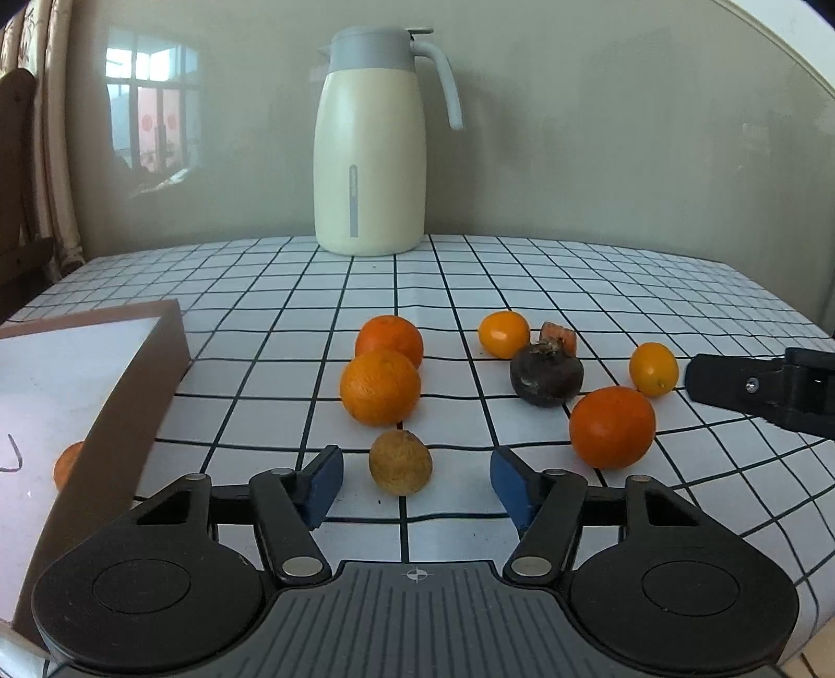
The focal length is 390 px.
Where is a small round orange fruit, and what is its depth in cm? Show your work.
Position in the image: (381, 382)
Edges: (340, 387), (420, 387)
Apparent size = 420 − 340 = 80 px
Physical size ≈ 3.9 cm
Distance from the camera = focal length × physical size / apparent size = 390 × 3.9 / 80 = 19.0 cm
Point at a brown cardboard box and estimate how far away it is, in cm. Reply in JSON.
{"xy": [99, 488], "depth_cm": 11.0}
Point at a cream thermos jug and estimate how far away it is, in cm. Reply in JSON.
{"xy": [369, 144], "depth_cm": 35.6}
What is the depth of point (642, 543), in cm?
6.1
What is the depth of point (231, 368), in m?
0.231
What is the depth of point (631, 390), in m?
0.165
